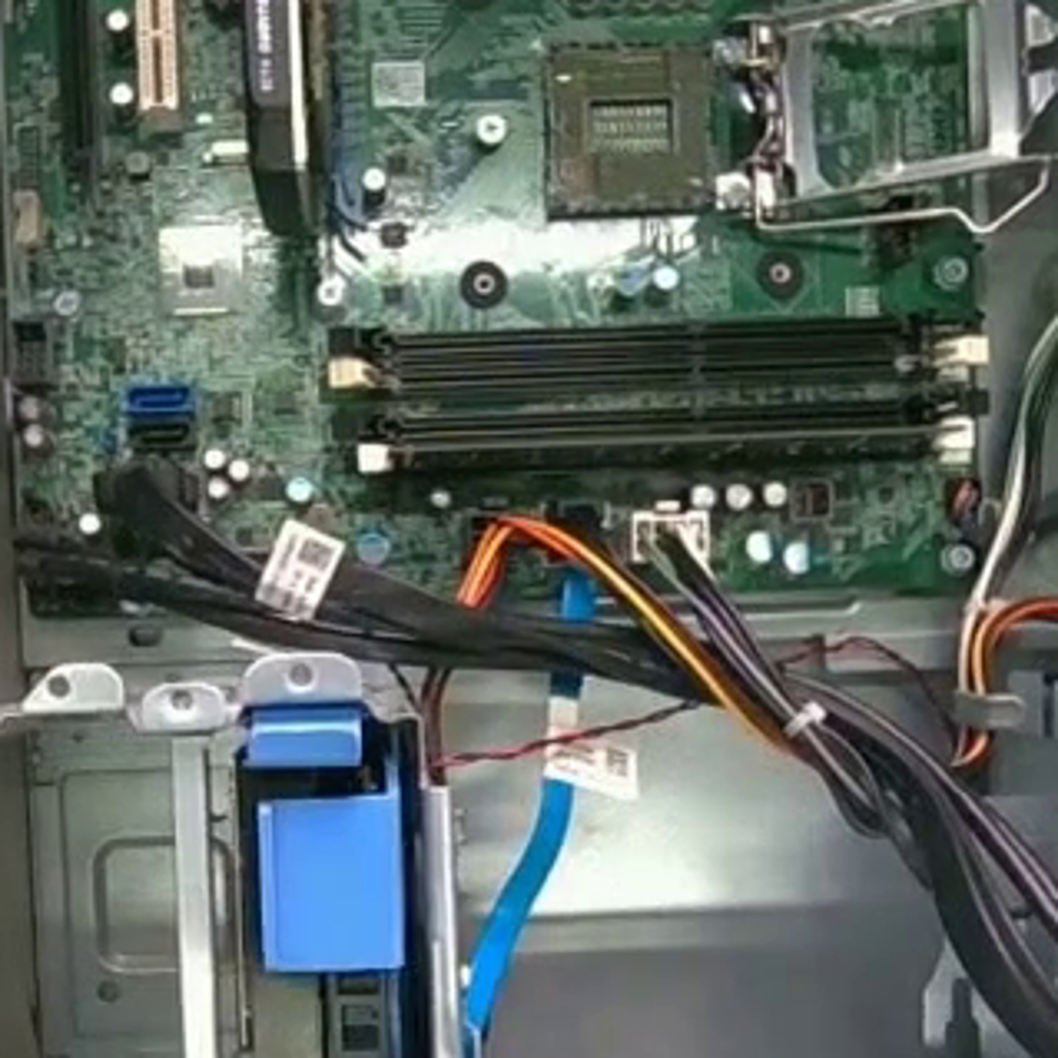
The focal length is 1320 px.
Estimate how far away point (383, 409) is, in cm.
33.0
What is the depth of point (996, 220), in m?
0.329
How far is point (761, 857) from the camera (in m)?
0.359
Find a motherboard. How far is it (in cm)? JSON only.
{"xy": [396, 240], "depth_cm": 33.3}
